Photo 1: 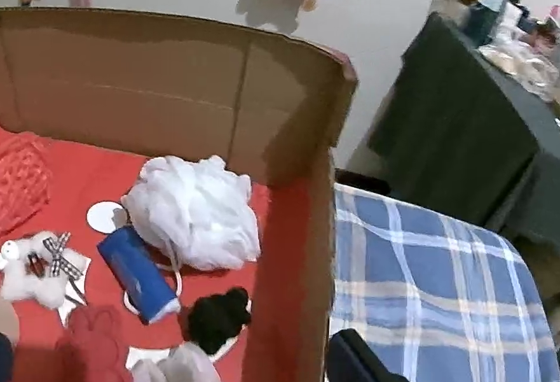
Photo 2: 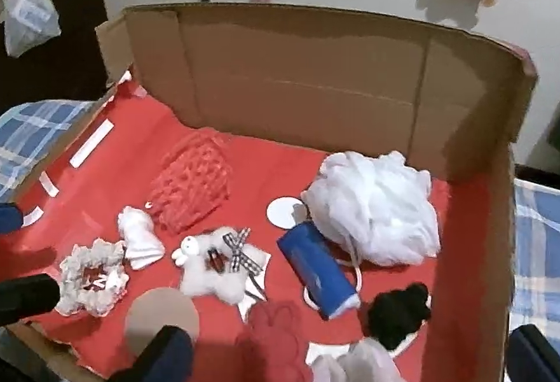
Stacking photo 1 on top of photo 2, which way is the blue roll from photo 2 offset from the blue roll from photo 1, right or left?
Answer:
Right
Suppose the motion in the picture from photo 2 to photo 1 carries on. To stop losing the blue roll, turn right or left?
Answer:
Left
